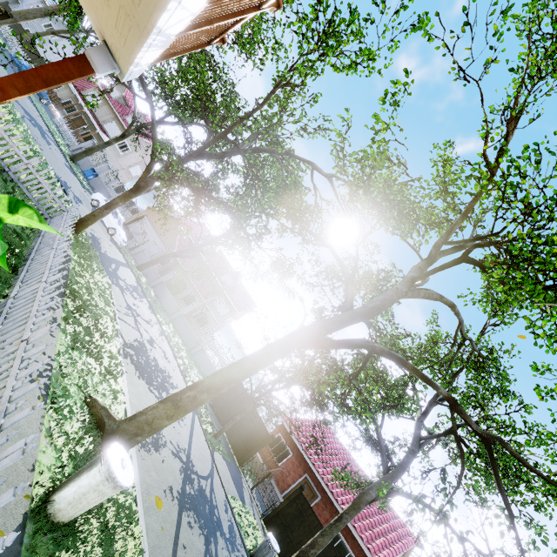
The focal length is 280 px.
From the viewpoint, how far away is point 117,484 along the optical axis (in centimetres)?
395

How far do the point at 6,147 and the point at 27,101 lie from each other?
65.6 feet

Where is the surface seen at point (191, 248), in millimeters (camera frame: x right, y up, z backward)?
(-7764, 2692, -24969)

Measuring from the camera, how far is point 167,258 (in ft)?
80.4

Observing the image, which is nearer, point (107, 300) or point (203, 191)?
point (107, 300)

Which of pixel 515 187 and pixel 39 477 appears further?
pixel 515 187

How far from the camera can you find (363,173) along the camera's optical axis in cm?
771

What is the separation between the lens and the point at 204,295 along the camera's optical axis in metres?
34.8

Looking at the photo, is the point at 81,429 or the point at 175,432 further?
the point at 175,432

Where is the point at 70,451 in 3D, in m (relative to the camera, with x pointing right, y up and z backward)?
(-3.61, -2.99, -4.83)

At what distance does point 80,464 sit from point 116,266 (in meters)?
14.7

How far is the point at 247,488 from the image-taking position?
15.5 m

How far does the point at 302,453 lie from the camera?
20.7m

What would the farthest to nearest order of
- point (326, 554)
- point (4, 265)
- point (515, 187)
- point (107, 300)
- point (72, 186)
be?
point (72, 186) > point (326, 554) > point (107, 300) > point (515, 187) > point (4, 265)

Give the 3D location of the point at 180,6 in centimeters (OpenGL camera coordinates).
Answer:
(-43, 118, -121)

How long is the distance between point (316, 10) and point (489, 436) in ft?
42.9

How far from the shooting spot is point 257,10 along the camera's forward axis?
2271 mm

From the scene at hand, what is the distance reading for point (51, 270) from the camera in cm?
593

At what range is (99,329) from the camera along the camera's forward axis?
922 centimetres

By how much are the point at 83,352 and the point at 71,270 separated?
4079 millimetres

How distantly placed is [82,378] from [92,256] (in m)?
8.86

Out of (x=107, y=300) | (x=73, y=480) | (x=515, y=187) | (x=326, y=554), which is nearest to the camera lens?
(x=73, y=480)

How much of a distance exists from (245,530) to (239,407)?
26.6 feet
